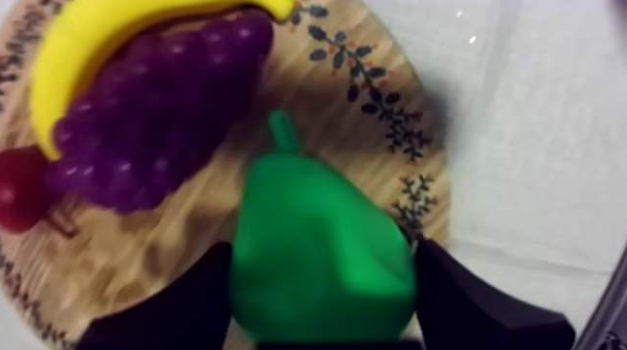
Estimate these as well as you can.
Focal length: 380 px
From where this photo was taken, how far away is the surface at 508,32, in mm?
Its depth is about 177 mm.

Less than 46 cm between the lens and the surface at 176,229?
Yes.

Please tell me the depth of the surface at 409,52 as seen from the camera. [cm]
It's 18.1 cm away.

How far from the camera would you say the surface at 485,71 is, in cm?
I'd say 18.3 cm.

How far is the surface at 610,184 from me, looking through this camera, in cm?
Its depth is about 20.1 cm.

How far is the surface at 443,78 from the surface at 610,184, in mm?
About 150 mm.

